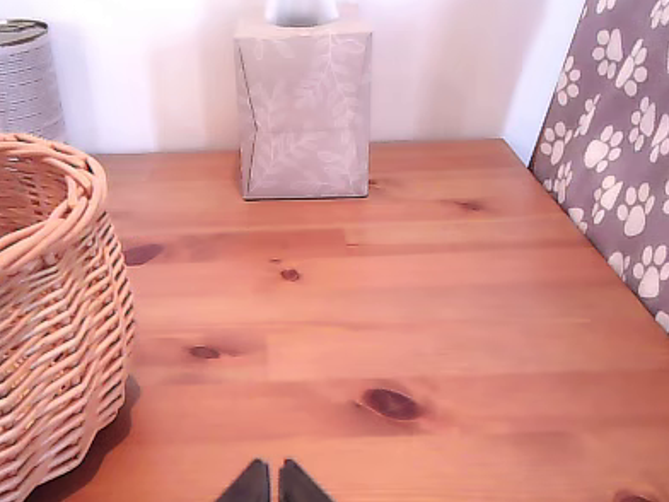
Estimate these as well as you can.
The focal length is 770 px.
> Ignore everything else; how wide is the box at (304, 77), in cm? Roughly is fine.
~9 centimetres
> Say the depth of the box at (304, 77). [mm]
~548 millimetres
